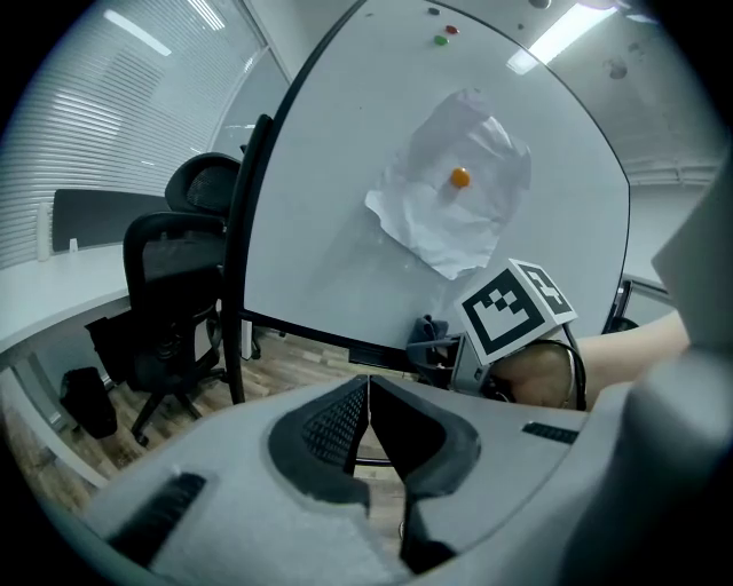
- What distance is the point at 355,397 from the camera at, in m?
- 0.088 meters
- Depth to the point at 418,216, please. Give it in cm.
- 22.8 centimeters
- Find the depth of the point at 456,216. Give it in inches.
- 9.1 inches
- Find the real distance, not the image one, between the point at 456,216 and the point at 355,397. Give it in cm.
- 26.4 centimeters
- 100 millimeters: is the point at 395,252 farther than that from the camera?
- yep
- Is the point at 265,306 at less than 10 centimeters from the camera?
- nope
